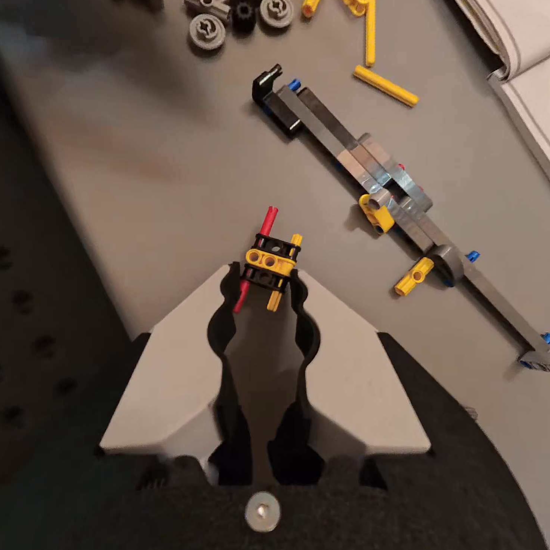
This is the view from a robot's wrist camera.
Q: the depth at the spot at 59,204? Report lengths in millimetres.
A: Approx. 148 mm.
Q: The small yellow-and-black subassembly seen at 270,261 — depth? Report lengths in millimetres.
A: Approx. 145 mm.
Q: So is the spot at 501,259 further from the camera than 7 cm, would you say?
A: Yes.
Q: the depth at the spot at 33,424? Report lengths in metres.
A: Approx. 0.12 m.
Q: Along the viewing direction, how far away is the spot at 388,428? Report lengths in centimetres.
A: Approx. 6 cm.
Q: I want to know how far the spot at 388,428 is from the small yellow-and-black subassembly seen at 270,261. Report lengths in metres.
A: Approx. 0.09 m.
